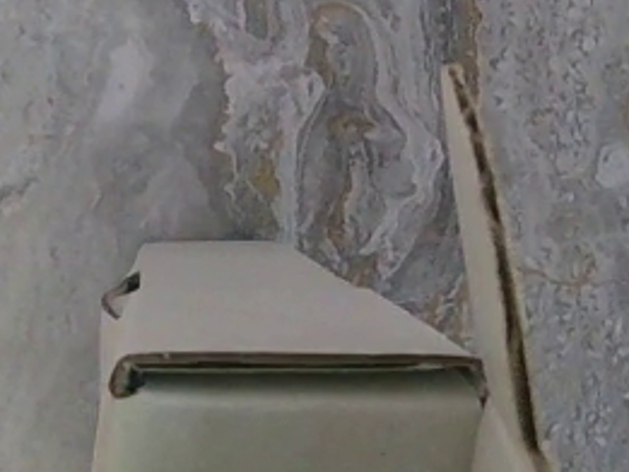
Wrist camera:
Input: How far into the scene is the spot at [160, 3], counting from the camera in inches? Answer in a sentence.
Output: That's 7.3 inches.
Input: How much is the distance from the spot at [160, 3] to the spot at [353, 68] in inches? Tell me briefly.
Output: 1.7 inches or so.
Input: How far back from the lens is the spot at [353, 68] in inches? Tell me briefly.
Output: Somewhere near 7.9 inches.
Input: Compute the norm of the vector from the spot at [85, 138] to the spot at [610, 73]. Report lengths in inches. Answer in a sentence.
Output: That's roughly 4.7 inches.
